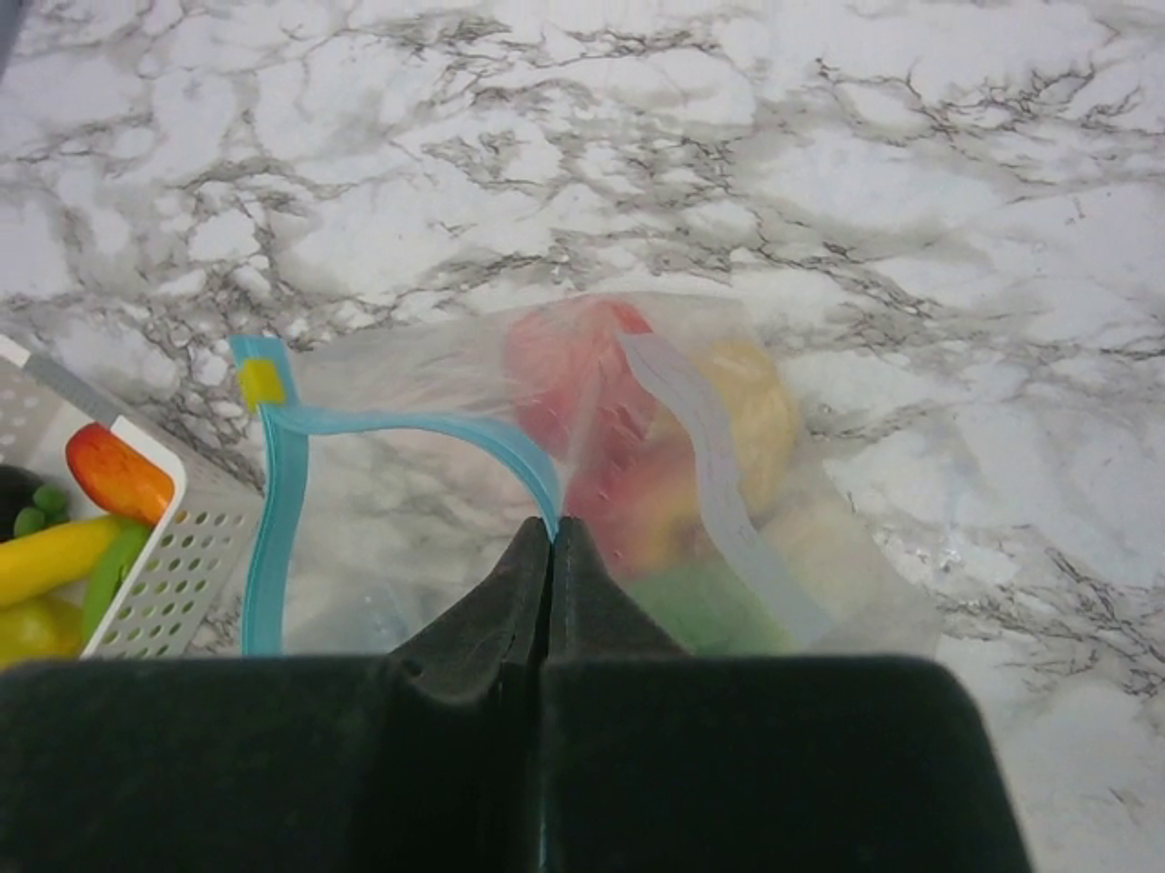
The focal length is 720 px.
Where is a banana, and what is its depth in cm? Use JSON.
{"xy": [46, 555], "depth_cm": 41.5}
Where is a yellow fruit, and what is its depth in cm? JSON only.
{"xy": [750, 410], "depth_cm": 39.7}
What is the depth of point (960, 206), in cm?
39.3
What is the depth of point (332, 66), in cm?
50.9
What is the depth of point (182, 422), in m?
0.480
